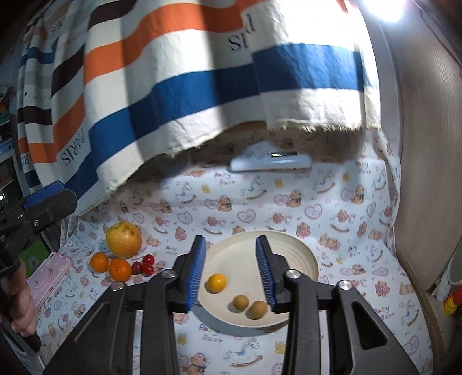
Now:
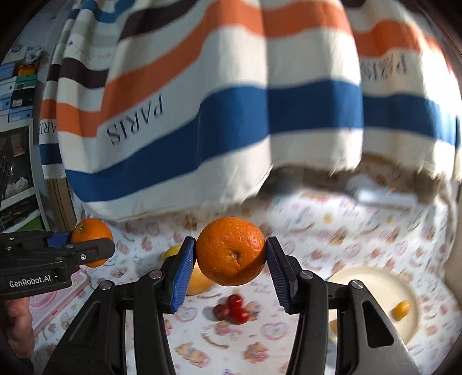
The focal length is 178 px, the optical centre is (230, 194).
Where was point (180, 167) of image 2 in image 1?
hidden
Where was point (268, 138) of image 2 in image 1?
[133, 143]
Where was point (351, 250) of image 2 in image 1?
[245, 215]
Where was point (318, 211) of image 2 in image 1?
[195, 184]
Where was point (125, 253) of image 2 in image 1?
[95, 239]
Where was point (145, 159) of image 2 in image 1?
[83, 171]
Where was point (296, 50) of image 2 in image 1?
[142, 68]
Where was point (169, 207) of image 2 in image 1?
[100, 199]
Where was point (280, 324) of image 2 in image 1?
hidden
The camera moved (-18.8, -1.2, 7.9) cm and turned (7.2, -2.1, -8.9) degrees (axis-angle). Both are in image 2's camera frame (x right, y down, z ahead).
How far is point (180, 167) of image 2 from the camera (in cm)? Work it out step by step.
Match in image 1: hidden, so can't triangulate
Estimated depth ≈ 22.4 cm
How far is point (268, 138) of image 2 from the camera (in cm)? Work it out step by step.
Match in image 1: (133, 143)
Lens distortion: too large to triangulate
Estimated depth ≈ 20.1 cm
